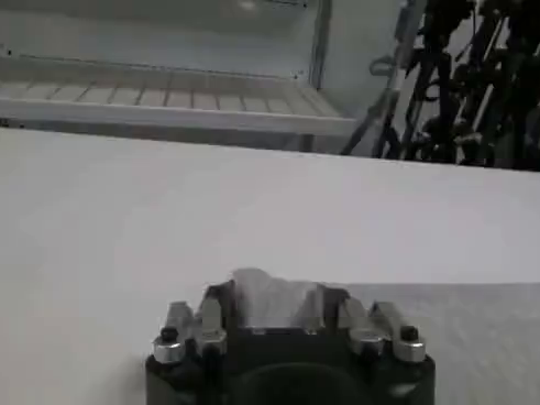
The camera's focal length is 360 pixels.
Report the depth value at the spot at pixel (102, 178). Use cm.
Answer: Estimated at 32.6 cm.
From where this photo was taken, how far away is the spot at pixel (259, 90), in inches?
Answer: 36.6 in.
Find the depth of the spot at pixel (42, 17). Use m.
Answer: Looks like 0.929 m.
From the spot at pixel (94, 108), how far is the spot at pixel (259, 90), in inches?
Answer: approx 15.8 in
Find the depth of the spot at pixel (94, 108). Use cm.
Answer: I'd estimate 71.3 cm.
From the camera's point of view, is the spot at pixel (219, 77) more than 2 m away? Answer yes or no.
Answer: no
